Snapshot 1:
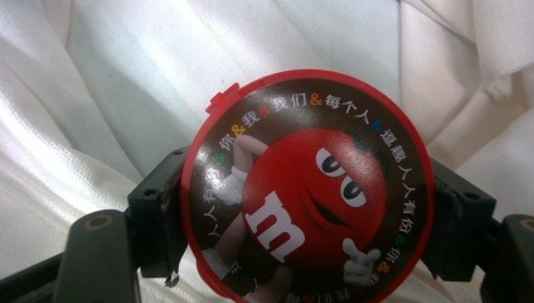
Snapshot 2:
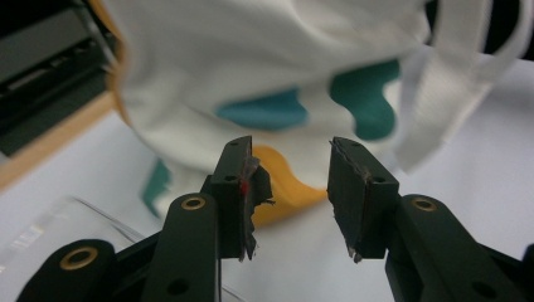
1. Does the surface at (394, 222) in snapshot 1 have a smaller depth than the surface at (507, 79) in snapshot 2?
Yes
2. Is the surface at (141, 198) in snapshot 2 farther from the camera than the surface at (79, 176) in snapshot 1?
Yes
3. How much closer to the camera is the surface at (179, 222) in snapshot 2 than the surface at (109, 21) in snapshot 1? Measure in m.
0.075m
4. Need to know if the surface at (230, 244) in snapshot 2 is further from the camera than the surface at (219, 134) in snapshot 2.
No
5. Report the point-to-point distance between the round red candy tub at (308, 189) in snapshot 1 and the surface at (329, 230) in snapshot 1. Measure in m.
0.010m
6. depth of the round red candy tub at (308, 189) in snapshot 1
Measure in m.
0.062m
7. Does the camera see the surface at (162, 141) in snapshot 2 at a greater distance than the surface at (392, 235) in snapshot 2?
Yes
